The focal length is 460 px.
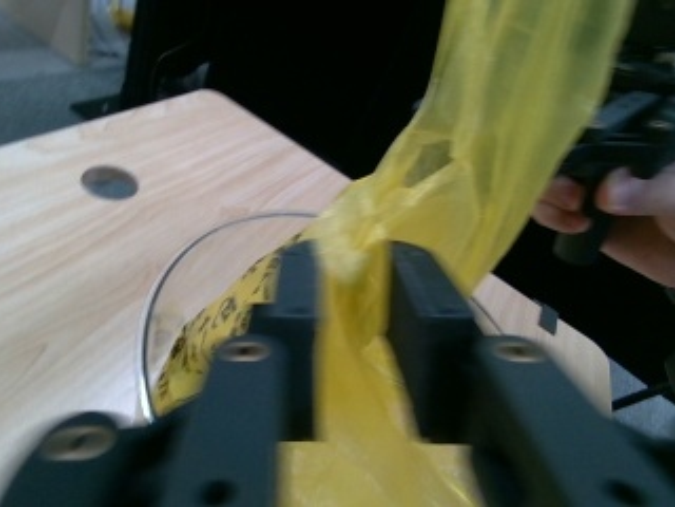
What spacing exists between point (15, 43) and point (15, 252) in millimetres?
1826

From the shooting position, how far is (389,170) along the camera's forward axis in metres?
0.15

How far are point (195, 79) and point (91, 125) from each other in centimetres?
128.3

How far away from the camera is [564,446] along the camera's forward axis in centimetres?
5.3

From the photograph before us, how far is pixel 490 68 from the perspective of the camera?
5.08 inches

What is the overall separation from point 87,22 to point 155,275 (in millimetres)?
1754

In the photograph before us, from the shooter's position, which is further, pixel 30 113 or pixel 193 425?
pixel 30 113

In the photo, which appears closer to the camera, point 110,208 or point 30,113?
point 110,208

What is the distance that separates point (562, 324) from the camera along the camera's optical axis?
1.773 feet

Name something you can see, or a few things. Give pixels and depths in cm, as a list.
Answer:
- bag [498, 117]: 13.3 cm

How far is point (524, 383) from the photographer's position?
64mm

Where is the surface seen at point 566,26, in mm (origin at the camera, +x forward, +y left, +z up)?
(119, -58, 58)

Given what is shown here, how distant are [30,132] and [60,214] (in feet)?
4.13

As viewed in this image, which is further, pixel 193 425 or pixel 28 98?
pixel 28 98

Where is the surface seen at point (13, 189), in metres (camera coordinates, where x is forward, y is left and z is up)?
(0.352, 0.262, 0.052)

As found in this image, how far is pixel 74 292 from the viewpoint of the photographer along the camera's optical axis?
12.26 inches

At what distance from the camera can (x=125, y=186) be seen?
1.336 feet

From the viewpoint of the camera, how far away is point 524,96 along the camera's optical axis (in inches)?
5.09
